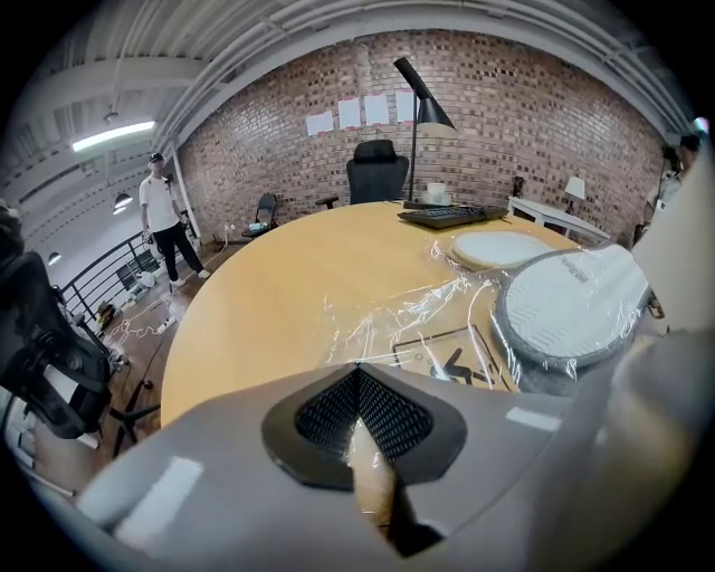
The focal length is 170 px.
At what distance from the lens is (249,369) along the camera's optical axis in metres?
0.115

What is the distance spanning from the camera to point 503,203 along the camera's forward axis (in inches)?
48.48

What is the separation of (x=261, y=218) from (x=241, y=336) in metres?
2.543

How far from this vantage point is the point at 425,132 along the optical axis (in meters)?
1.143

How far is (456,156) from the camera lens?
1176 mm

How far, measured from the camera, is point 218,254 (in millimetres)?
2548

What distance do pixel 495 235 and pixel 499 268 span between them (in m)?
0.111

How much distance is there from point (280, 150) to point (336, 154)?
757 mm

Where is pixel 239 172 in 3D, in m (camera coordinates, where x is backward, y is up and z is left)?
(-1.931, 1.656, 1.733)

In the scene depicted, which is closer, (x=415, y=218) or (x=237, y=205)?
(x=415, y=218)

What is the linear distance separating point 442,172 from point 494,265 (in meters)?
1.648

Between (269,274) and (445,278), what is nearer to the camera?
(445,278)

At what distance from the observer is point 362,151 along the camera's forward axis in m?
1.145

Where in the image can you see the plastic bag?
(375, 318)

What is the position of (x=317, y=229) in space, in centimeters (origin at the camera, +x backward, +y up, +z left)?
(-41.2, 13.9, 9.8)

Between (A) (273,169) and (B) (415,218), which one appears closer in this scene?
(B) (415,218)

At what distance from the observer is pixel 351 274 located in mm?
219

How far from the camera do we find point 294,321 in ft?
0.517
